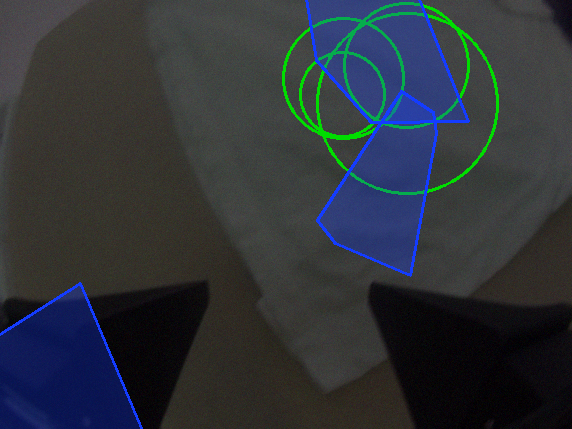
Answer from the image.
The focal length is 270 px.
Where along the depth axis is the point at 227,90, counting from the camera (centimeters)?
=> 19.4 cm
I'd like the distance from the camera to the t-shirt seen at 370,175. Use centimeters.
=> 17.4 cm
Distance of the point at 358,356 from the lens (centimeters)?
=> 15.8 cm
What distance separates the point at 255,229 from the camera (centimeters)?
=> 17.2 cm
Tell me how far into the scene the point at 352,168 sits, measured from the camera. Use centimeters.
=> 17.5 cm
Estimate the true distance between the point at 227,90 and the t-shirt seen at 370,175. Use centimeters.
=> 12.5 cm
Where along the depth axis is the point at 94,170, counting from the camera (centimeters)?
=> 19.3 cm
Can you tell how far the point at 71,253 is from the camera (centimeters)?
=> 18.2 cm
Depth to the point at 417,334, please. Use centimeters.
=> 7.1 cm
